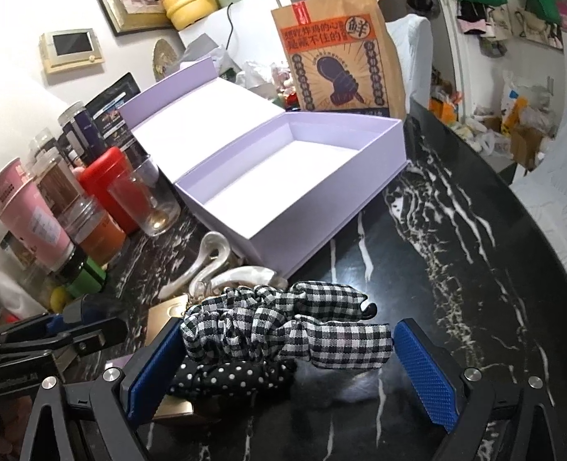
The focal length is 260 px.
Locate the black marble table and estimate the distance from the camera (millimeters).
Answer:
(464, 273), 160 millimeters

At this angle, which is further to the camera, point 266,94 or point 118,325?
point 266,94

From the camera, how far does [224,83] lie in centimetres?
46.7

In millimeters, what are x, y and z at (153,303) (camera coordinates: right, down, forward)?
(-152, 83, 262)

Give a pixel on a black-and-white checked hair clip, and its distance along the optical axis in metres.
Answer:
(281, 319), 0.099 metres

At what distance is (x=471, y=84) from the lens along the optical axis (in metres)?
1.302

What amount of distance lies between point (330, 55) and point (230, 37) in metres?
0.861

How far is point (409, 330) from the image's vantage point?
91 mm

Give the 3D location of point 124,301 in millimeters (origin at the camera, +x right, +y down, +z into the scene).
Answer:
(-216, 91, 287)

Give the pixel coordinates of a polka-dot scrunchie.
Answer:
(231, 377)

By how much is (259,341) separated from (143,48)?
1160 mm

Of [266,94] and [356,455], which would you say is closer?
[356,455]

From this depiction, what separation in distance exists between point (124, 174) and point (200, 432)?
15.15 inches

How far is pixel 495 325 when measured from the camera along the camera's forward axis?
0.122m

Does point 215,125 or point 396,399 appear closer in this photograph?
point 396,399

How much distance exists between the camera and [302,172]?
344 mm

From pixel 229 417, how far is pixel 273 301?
11.3 cm

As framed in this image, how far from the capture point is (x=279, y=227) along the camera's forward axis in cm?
19.7

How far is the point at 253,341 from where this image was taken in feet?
0.297

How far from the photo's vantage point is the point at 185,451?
0.128 meters
